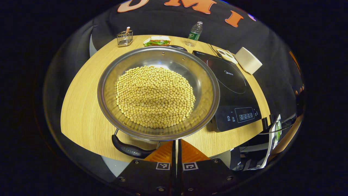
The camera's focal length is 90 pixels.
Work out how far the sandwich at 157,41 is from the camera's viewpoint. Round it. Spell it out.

eleven inches

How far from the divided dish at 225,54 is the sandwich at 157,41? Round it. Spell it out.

sixteen inches

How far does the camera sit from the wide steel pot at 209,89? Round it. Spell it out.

seven inches

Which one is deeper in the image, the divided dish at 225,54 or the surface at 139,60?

the divided dish at 225,54

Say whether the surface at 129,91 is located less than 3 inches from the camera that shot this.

no

